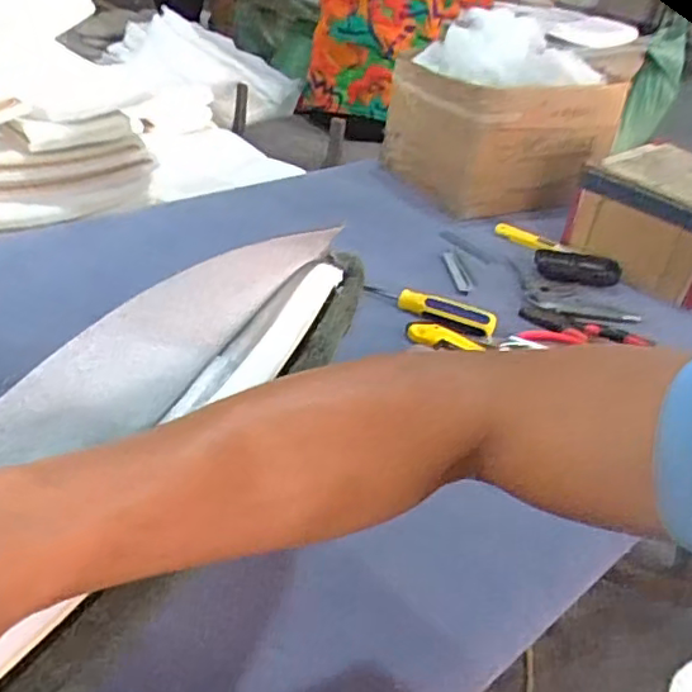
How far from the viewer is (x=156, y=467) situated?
284 mm

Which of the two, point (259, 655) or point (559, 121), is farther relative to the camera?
point (559, 121)

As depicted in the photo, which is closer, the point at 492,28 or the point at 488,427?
the point at 488,427

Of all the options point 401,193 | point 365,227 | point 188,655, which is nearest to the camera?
point 188,655

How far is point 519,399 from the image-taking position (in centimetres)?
33.8

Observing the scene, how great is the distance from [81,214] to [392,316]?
86.5 cm

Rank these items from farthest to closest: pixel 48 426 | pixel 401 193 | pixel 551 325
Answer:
pixel 401 193, pixel 551 325, pixel 48 426

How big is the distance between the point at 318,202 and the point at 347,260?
0.666 metres

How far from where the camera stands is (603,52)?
2.173m

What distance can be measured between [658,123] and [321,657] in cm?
266.4

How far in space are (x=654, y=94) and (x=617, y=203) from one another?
1937 mm

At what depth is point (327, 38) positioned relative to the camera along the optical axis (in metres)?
1.990

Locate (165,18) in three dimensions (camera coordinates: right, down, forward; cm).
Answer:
(-59.9, -108.7, 237.5)

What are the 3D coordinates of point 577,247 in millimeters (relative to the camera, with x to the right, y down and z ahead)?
(317, -135, 981)

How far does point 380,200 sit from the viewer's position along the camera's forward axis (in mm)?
1083

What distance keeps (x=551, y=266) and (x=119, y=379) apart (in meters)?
0.719

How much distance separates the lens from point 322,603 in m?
0.485

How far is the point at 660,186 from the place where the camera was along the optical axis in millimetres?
921

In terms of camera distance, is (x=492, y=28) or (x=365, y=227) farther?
(x=492, y=28)

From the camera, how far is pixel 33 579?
9.70 inches

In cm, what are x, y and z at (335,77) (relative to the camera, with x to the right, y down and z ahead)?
(-3.1, -76.7, 204.8)

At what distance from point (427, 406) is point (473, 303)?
0.533 m

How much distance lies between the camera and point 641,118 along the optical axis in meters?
2.570
